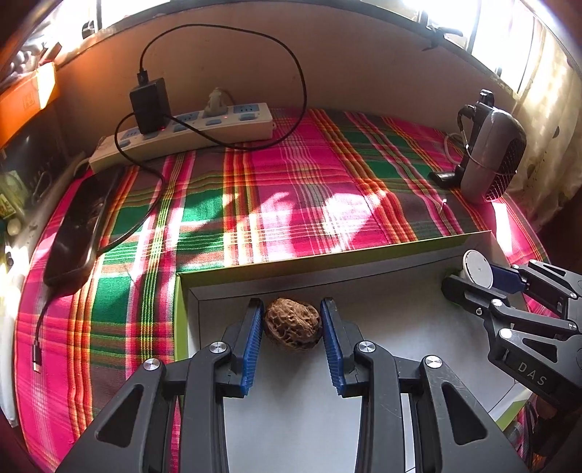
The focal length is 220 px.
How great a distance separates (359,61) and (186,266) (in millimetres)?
391

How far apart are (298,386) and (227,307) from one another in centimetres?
6.2

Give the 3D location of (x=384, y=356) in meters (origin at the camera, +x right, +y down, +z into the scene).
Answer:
(0.035, 0.040, 0.071)

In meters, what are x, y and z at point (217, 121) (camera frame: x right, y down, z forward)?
(-0.087, -0.148, 0.225)

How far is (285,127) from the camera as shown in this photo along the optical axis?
0.900 ft

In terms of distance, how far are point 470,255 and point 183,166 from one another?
281 millimetres

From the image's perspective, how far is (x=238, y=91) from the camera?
0.29 m

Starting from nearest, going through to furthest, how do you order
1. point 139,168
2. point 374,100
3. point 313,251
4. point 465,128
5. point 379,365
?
1. point 379,365
2. point 313,251
3. point 139,168
4. point 374,100
5. point 465,128

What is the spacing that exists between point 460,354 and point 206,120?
349mm

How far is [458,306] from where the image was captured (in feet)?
0.45

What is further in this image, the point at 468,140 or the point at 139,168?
the point at 468,140

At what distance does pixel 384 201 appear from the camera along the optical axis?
0.20 metres

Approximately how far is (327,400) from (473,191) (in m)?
0.27

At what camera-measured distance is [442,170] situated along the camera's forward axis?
25.8 centimetres

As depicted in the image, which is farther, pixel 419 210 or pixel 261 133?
pixel 261 133

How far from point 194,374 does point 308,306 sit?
66 mm

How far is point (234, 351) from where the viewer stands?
2.98 inches

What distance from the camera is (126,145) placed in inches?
8.02

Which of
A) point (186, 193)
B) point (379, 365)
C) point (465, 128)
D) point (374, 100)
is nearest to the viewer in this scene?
point (379, 365)

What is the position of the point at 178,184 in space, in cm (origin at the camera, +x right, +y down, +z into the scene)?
(-11.1, -6.2, 19.5)

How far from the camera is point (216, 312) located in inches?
4.96

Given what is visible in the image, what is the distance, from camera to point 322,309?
0.11 m
